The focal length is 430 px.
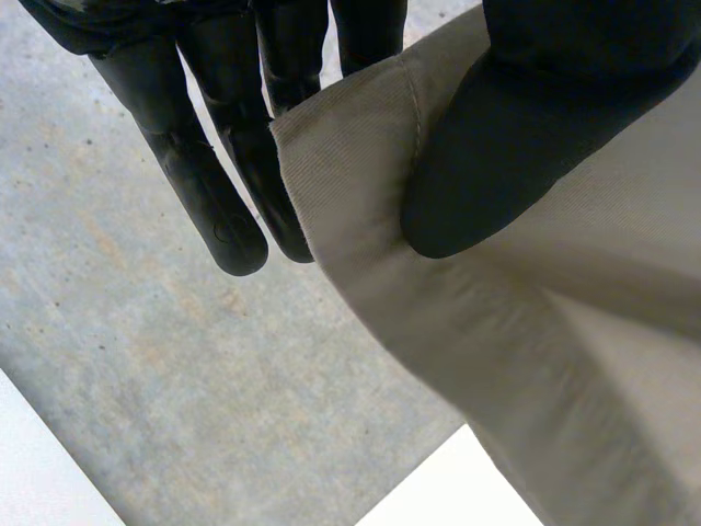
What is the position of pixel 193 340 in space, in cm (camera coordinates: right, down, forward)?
(-25.0, 11.6, 67.8)

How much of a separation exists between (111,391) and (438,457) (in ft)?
1.72

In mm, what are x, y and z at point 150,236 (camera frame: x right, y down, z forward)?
(-320, -49, 682)

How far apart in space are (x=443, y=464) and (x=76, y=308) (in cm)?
61.8

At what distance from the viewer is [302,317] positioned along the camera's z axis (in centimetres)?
70.8

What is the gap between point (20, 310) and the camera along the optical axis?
644 mm

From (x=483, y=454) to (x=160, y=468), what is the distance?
1.596 ft

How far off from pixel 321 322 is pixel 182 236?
0.27 metres

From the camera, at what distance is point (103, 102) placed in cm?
68.9

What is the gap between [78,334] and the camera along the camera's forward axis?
65.3 centimetres

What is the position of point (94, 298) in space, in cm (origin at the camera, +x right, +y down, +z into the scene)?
(-39.8, 4.9, 66.1)

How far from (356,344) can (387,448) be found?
179 mm

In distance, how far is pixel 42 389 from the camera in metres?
0.64

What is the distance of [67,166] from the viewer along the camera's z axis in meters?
0.67

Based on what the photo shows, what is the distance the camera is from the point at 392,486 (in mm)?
704

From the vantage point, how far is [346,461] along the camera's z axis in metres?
0.70

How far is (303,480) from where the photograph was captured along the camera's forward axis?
685 mm

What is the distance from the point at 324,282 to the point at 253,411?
9.28 inches
